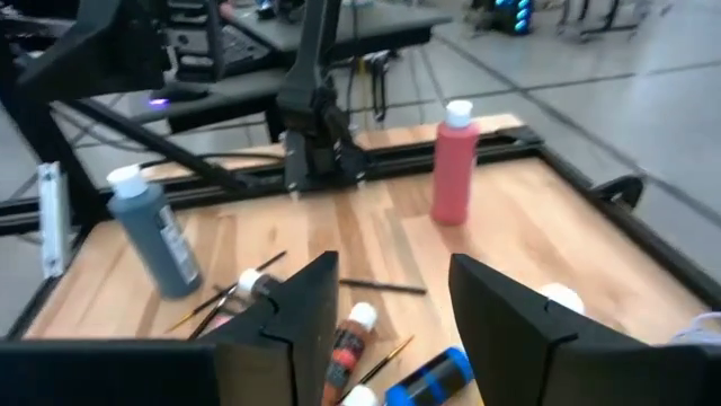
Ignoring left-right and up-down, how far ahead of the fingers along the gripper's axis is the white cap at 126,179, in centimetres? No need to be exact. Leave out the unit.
24

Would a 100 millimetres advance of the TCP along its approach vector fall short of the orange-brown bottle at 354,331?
Yes.

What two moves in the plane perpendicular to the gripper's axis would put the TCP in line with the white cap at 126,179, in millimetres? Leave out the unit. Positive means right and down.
[-235, 45]

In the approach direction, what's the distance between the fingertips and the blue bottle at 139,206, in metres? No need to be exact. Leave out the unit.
0.23

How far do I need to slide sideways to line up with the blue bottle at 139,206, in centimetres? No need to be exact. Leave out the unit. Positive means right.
-23

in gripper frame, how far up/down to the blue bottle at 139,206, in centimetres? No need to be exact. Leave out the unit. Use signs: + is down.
7

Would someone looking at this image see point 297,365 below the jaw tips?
Yes.

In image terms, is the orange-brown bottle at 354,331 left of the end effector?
Yes.

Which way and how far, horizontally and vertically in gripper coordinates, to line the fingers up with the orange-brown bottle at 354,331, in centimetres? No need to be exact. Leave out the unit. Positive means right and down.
[-2, 18]

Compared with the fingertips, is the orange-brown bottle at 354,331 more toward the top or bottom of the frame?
Bottom.

